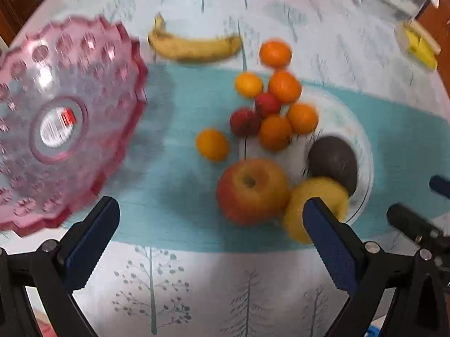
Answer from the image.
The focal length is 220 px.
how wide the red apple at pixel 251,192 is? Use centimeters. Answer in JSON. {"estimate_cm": 6.9}
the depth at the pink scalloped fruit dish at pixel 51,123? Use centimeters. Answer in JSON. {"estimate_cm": 24.2}
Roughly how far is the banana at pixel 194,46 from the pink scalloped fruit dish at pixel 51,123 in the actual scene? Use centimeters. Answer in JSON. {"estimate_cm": 21.7}
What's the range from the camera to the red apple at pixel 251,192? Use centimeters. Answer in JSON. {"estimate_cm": 18.4}
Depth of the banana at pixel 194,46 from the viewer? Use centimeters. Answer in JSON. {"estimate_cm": 27.2}
